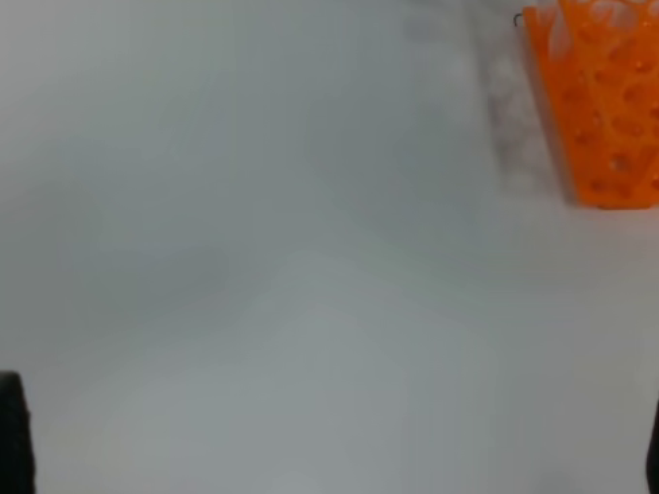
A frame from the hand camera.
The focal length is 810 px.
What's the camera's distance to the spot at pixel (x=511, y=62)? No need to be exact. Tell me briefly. Somewhere near 57 centimetres.
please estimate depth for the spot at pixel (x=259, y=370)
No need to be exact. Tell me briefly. I'd say 41 centimetres.
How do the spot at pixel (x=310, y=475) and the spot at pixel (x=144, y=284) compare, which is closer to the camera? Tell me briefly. The spot at pixel (x=310, y=475) sits closer.
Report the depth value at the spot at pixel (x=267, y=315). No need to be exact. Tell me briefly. Roughly 43 centimetres from the viewpoint.
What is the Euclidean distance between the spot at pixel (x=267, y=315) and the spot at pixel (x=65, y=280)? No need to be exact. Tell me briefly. Somewhere around 11 centimetres.
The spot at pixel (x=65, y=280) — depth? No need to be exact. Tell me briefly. Roughly 44 centimetres from the viewpoint.
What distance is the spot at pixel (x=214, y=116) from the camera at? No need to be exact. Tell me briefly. It's about 52 centimetres away.
